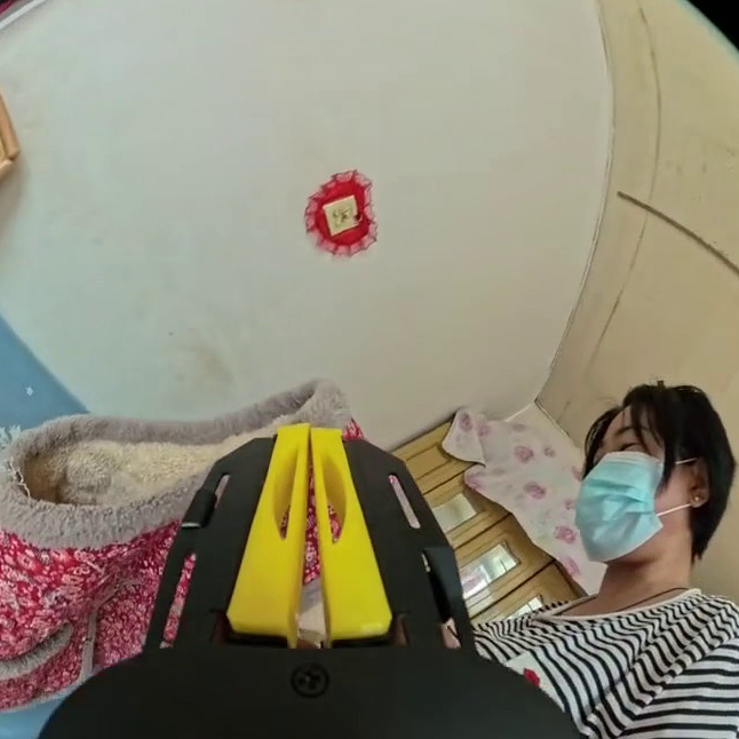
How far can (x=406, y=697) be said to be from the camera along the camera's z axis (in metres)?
0.04

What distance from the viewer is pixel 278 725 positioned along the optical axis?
0.03 m

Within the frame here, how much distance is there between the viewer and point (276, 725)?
2.8 centimetres

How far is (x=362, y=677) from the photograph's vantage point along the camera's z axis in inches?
1.51
